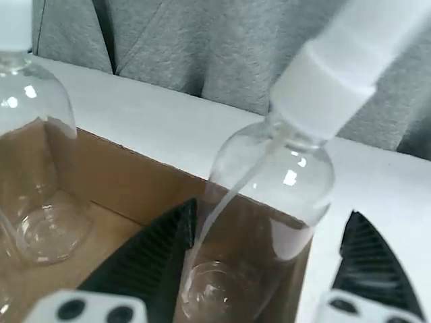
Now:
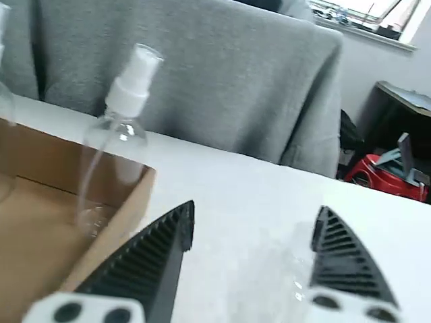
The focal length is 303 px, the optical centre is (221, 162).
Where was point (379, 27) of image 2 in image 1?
out of view
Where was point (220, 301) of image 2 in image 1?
out of view
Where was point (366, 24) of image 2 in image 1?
out of view
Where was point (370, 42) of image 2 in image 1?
out of view
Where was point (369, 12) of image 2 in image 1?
out of view
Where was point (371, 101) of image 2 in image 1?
out of view
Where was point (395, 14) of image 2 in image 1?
out of view
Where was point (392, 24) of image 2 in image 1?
out of view
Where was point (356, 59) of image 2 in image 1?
out of view
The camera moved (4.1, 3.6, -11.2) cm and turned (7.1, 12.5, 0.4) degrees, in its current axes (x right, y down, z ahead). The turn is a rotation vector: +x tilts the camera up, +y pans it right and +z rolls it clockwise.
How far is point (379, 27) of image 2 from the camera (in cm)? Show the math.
In image 1: out of view, so can't triangulate
Estimated depth ≈ 190.6 cm
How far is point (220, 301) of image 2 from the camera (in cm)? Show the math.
In image 1: out of view, so can't triangulate
Estimated depth ≈ 24.2 cm
